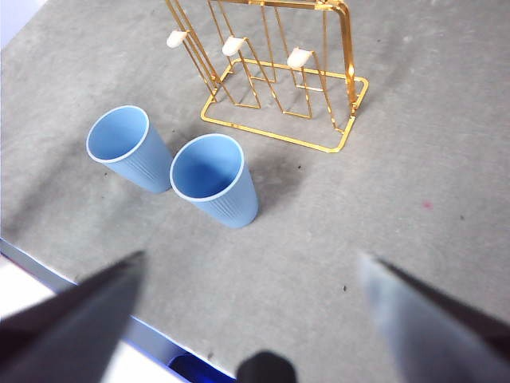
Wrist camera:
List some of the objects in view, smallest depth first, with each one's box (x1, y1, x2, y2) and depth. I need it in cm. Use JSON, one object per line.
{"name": "blue plastic cup", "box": [170, 133, 258, 228], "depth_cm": 44.1}
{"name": "blue plastic cup", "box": [86, 105, 172, 193], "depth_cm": 48.7}
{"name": "gold wire cup rack", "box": [166, 0, 369, 152], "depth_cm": 53.9}

